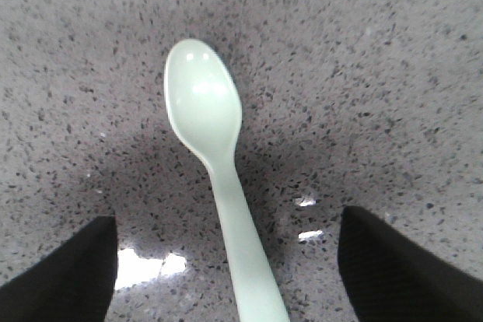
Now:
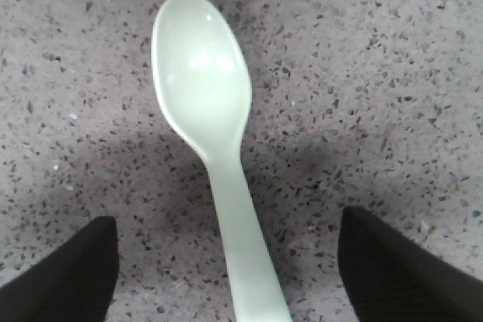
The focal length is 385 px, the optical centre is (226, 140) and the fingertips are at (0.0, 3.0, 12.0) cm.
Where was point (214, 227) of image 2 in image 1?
[215, 221]
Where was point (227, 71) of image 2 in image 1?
[222, 96]
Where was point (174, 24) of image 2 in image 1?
[181, 62]
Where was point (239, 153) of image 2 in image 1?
[234, 162]
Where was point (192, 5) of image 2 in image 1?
[194, 48]
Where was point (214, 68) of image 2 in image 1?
[212, 94]
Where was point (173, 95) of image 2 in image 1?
[181, 115]
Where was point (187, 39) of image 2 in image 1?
[191, 73]
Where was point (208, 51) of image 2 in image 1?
[207, 81]
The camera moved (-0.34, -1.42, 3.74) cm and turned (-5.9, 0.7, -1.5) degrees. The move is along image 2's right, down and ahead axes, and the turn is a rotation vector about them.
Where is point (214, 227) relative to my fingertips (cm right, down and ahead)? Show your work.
Match in image 1: (215, 221)
Lens distortion: small
Without the rotation = (215, 221) rotated by (5.9, -0.7, 1.5) degrees = (209, 180)
Parallax in y = 180 - 227 = -47 px
Pixels from centre = 180 - 140 = 40 px
Depth = (focal length × move down - pixels from centre × move ahead) / parallax = (385 × (-1.42) - 40 × 3.74) / (-47) = (-546.7 - 149.6) / (-47) = -696.3 / (-47) = 14.8 cm
Right of the camera = (x - centre x) × depth / focal length = (214 - 226) × 14.8 / 385 = -0.5 cm
Down from the camera = (y - centre y) × depth / focal length = (227 - 140) × 14.8 / 385 = 3.3 cm
From the fingertips = (right, down, depth) - fingertips = (-0.5, 3.3, 14.8) - (0.0, 3.0, 12.0) = (-0.5, 0.3, 2.8) cm
Between the fingers? no
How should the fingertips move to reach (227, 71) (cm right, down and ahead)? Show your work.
Match in image 1: (222, 96)
Lens distortion: small
Without the rotation = (222, 96) rotated by (5.9, -0.7, 1.5) degrees = (219, 55)
Parallax in y = 55 - 71 = -16 px
Pixels from centre = 55 - 140 = -85 px
Depth = (focal length × move down - pixels from centre × move ahead) / parallax = (385 × (-1.42) - (-85) × 3.74) / (-16) = (-546.7 - (-317.9)) / (-16) = -228.8 / (-16) = 14.3 cm
Right of the camera = (x - centre x) × depth / focal length = (227 - 226) × 14.3 / 385 = 0.0 cm
Down from the camera = (y - centre y) × depth / focal length = (71 - 140) × 14.3 / 385 = -2.6 cm
From the fingertips = (right, down, depth) - fingertips = (0.0, -2.6, 14.3) - (0.0, 3.0, 12.0) = (0.0, -5.6, 2.3) cm
Between the fingers? no
